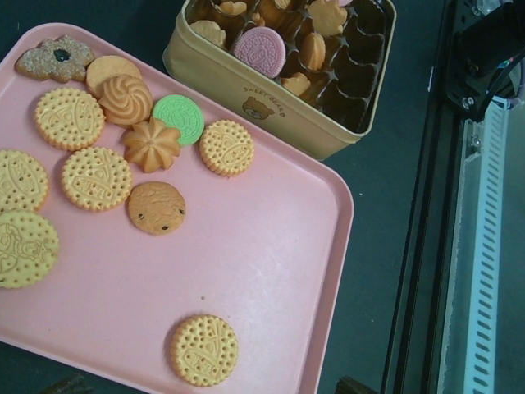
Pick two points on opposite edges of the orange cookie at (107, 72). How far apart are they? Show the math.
True size ≈ 4.0 cm
Edge pixels: (86, 83), (131, 62)
Apparent size = √((131 - 86)² + (83 - 62)²) = 50 px
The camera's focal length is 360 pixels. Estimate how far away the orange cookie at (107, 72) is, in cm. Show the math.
Depth = focal length · true size / apparent size = 360 · 4.0 / 50 = 28.8 cm
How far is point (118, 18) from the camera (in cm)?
30.6
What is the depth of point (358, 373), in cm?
29.8
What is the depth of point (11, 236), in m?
0.22
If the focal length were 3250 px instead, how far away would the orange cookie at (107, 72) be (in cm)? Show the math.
Depth = focal length · true size / apparent size = 3250 · 4.0 / 50 = 260.0 cm
